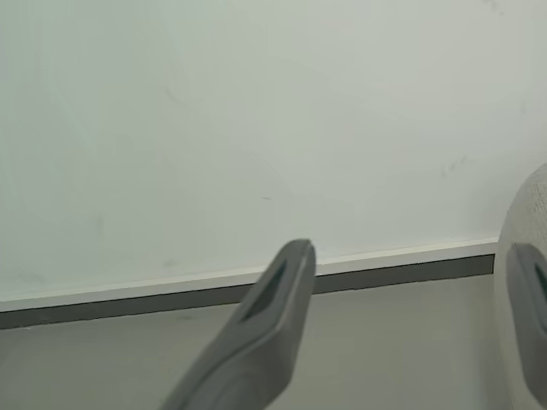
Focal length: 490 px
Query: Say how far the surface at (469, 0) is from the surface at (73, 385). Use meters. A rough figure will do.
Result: 0.83
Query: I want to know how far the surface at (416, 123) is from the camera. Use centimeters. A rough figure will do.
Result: 66
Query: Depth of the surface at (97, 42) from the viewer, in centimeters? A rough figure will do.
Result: 72
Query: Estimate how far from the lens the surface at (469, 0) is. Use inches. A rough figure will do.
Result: 22
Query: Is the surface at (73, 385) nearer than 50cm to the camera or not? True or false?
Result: false
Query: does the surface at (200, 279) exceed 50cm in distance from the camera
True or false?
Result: true
